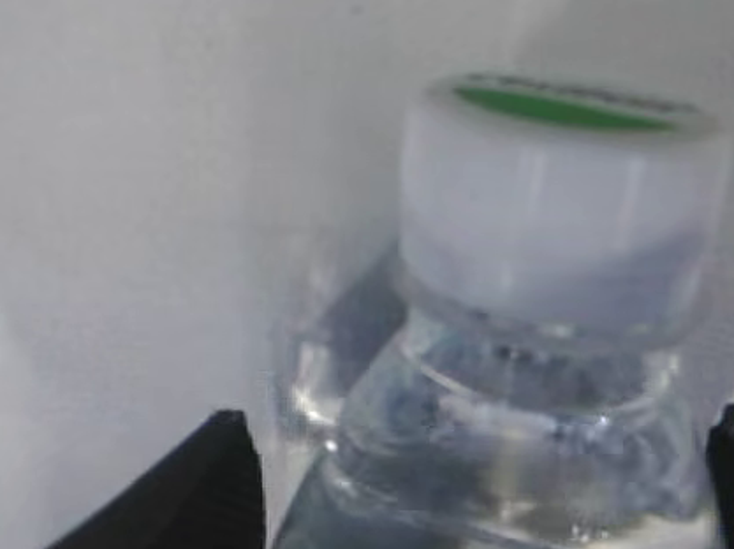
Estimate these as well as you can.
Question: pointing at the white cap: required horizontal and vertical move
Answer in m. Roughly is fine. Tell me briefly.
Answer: Go 0.01 metres to the right and 0.03 metres up.

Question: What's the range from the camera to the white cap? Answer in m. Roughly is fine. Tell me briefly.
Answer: 0.10 metres, roughly.

